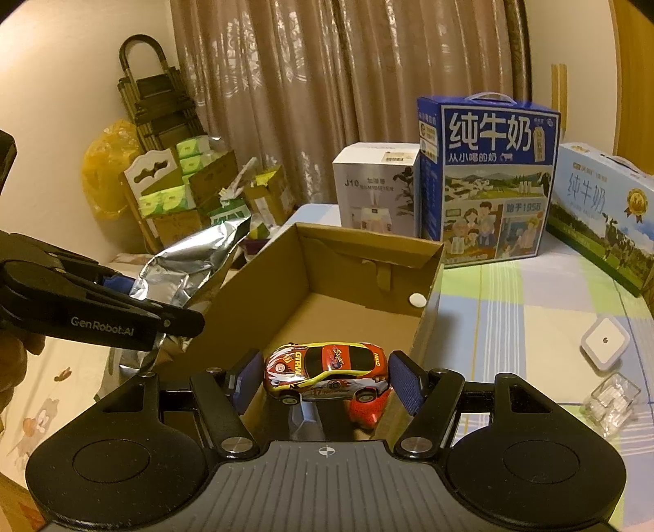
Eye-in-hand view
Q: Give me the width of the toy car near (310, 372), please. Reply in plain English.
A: The physical width of the toy car near (310, 372) comes out to 2.5cm.
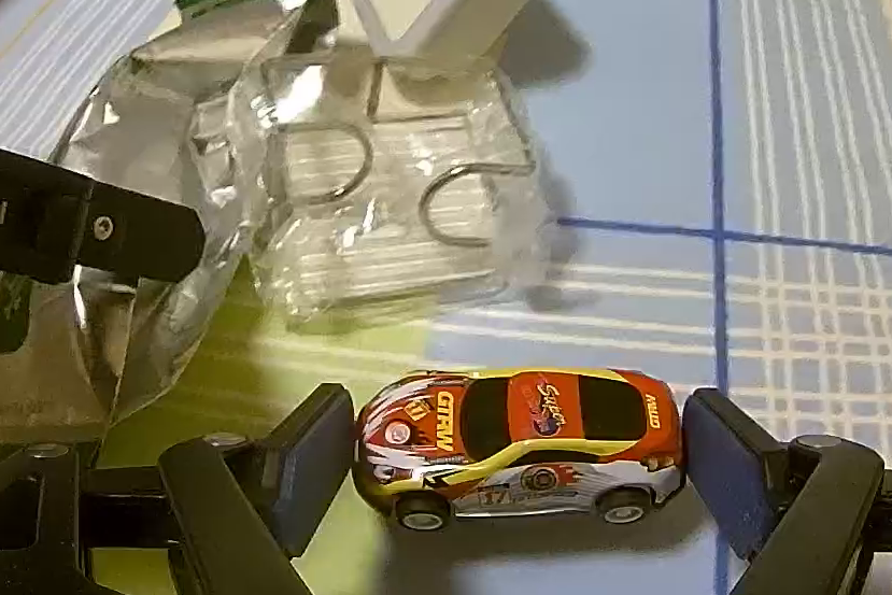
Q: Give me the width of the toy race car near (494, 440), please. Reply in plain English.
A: The physical width of the toy race car near (494, 440) comes out to 2.5cm.
